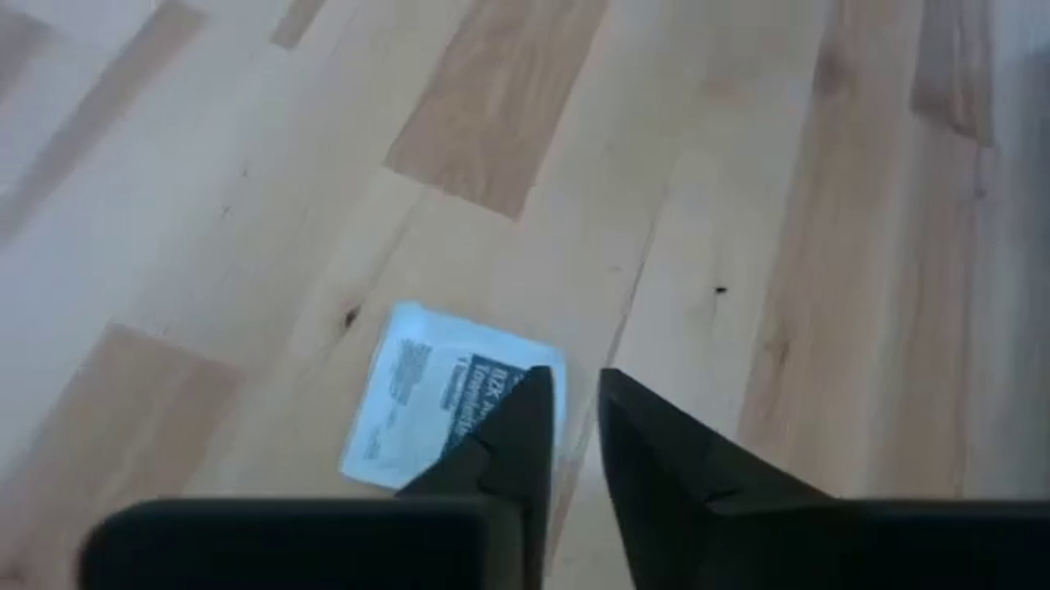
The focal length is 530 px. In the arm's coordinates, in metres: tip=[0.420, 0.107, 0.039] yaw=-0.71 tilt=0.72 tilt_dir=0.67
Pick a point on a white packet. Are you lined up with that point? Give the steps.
White packet: at (450, 363)
Spot straight below the gripper: (538, 417)
Offset right in the picture ≈ -0.026 m
Offset up in the picture ≈ 0.015 m
Picture right, in the arm's axes = (cos(yaw), sin(yaw)) = (cos(-0.71), sin(-0.71)) = (0.758, -0.652)
Picture up, in the arm's axes = (-sin(yaw), cos(yaw)) = (0.652, 0.758)
Move = offset right × picture right + offset up × picture up = -0.026 × (0.758, -0.652) + 0.015 × (0.652, 0.758) = (-0.010, 0.028) m
Target = tip + move = (0.420, 0.107) + (-0.010, 0.028) = (0.410, 0.135) m
Distance to move = √((-0.010)² + 0.028²) = 0.030 m
Lined up (within 0.02 m)? 0.030 ≥ 0.02, so no
